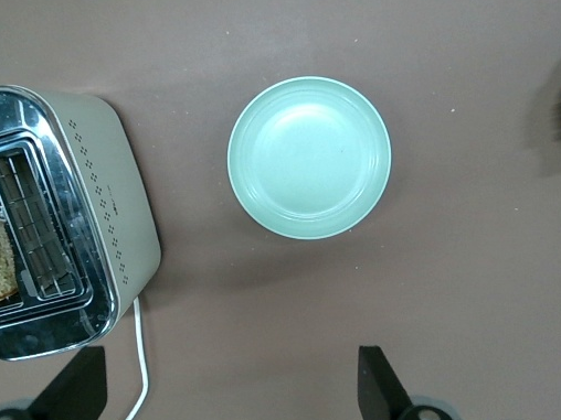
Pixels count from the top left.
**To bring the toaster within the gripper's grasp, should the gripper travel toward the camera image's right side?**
no

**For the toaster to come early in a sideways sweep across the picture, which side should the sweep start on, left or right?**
left

